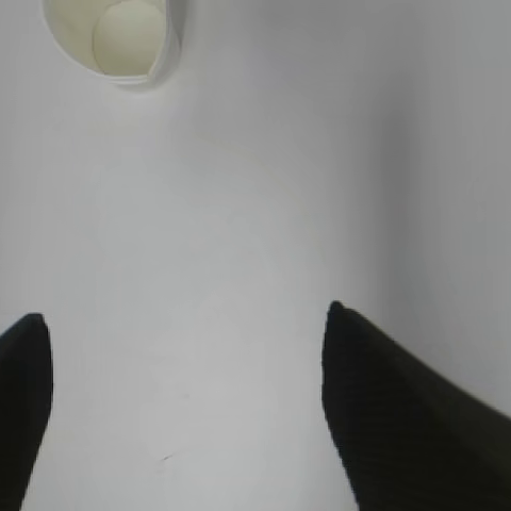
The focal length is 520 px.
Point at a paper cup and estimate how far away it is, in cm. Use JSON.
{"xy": [124, 42], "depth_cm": 35.5}
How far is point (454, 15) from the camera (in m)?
0.329
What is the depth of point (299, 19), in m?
0.341
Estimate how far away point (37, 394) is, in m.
0.110
